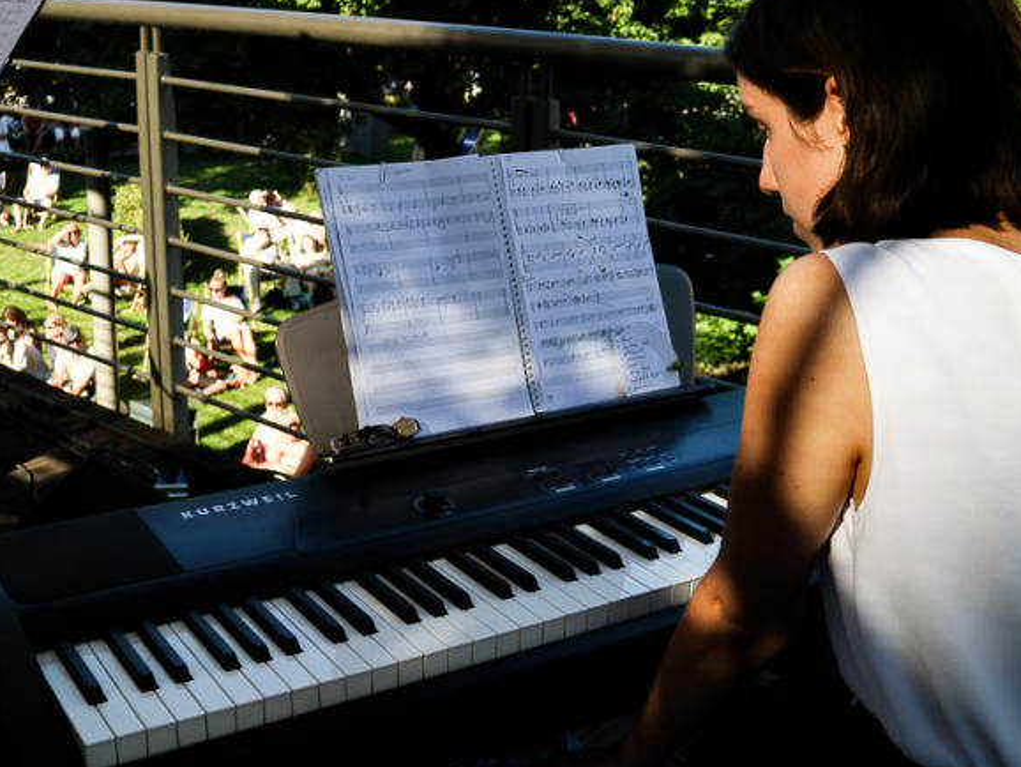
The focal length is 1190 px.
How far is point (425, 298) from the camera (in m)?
1.645
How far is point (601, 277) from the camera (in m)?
1.770
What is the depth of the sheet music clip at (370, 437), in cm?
161.6
